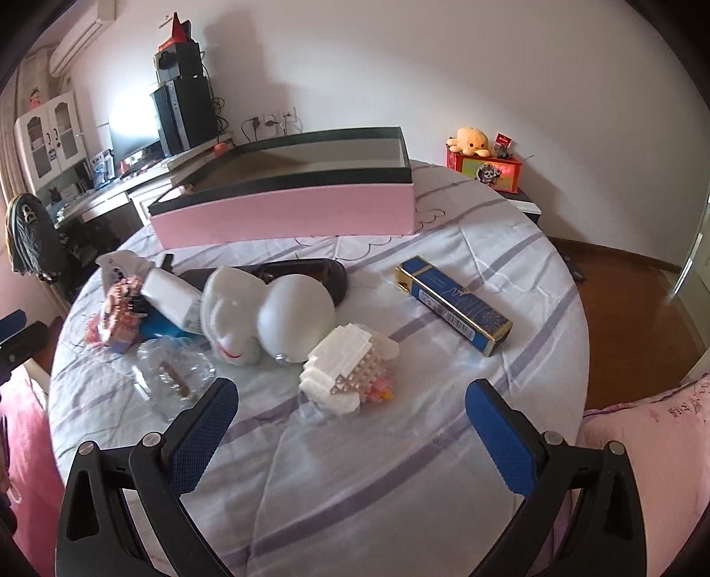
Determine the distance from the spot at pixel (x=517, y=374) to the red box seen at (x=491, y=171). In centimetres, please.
It comes to 118.3 cm.

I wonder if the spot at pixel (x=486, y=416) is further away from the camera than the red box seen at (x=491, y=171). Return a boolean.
false

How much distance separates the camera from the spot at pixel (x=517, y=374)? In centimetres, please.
About 11.9 cm from the camera.

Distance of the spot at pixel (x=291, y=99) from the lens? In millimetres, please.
Depth: 1032 mm.

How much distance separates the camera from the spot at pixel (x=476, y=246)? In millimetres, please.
Somewhere near 201 mm.

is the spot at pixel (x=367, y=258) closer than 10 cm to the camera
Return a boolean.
false

